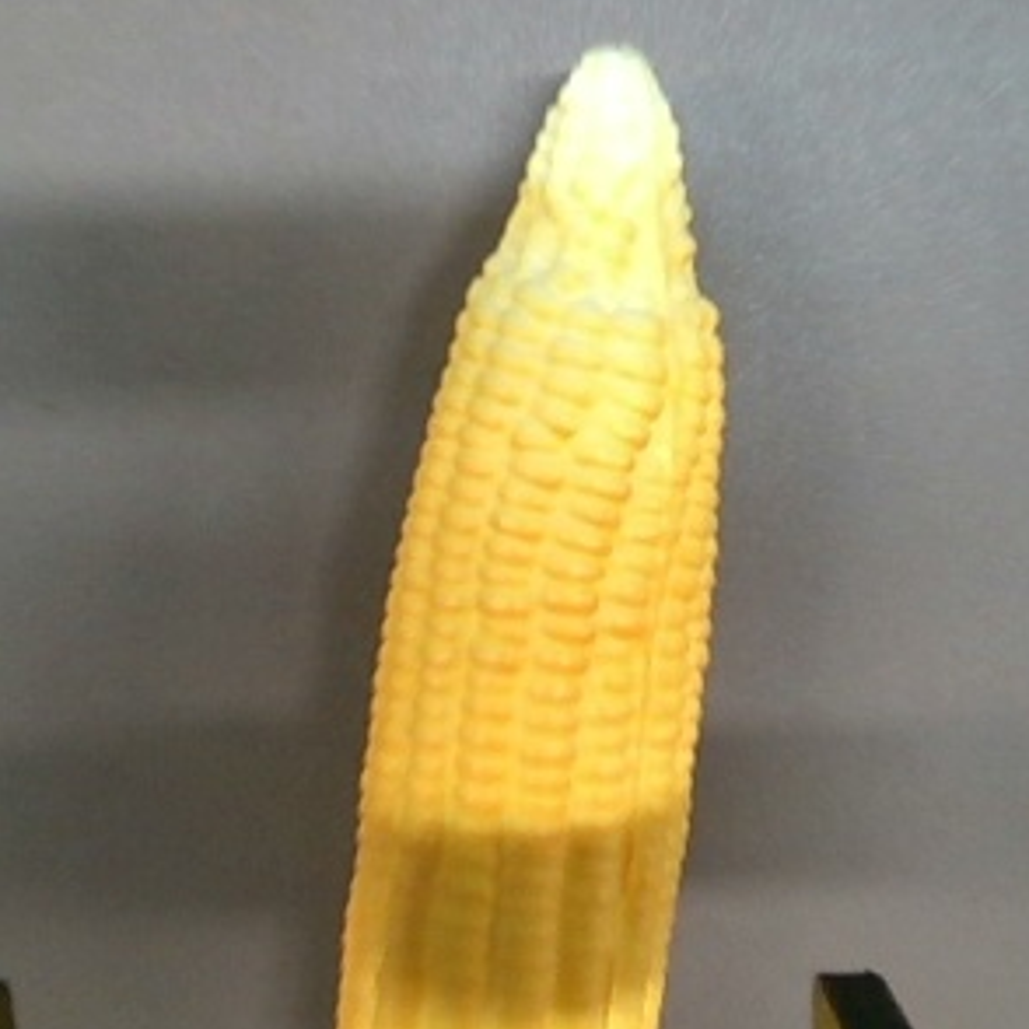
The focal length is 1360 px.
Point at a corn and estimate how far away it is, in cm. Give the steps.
Pixel: (537, 715)
Edge pixels: (374, 674), (697, 713)
Apparent size = sqrt((697 - 374)**2 + (713 - 674)**2) = 325 px
Real size ~ 4.6 cm
Distance = focal length * real size / apparent size = 1360 * 4.6 / 325 = 19.2 cm
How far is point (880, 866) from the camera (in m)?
0.226
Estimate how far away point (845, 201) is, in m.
0.203
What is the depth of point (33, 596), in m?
0.215
